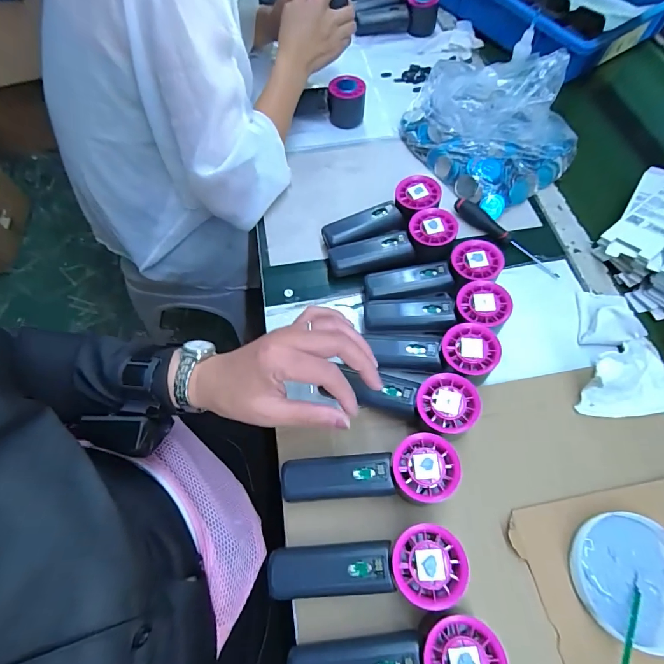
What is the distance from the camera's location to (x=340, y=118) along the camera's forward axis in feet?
2.009

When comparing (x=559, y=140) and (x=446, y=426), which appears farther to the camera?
(x=559, y=140)

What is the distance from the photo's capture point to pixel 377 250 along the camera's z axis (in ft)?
1.503

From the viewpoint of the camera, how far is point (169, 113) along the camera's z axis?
0.455 metres

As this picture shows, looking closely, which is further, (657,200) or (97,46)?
(657,200)

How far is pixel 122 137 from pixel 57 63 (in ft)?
0.334

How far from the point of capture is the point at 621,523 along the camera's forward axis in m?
0.332

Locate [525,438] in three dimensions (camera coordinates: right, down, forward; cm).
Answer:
(20.4, 11.3, 38.8)

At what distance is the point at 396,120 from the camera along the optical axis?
2.052 feet

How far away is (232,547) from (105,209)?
53.1 centimetres

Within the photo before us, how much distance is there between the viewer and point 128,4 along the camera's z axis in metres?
0.394

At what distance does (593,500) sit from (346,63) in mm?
760

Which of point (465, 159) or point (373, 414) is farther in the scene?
point (465, 159)

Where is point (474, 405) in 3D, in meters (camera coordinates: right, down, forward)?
(0.133, 0.068, 0.343)

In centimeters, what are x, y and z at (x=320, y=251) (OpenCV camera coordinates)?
(-1.4, -10.6, 49.9)

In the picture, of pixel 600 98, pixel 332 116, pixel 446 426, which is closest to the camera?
pixel 446 426

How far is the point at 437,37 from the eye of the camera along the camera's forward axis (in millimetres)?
726

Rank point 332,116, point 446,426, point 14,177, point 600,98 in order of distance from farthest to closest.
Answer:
1. point 14,177
2. point 600,98
3. point 332,116
4. point 446,426

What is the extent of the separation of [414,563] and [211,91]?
0.500m

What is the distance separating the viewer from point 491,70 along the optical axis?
609 millimetres

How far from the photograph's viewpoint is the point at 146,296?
839mm

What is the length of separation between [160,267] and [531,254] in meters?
0.613

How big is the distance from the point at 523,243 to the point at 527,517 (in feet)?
1.108
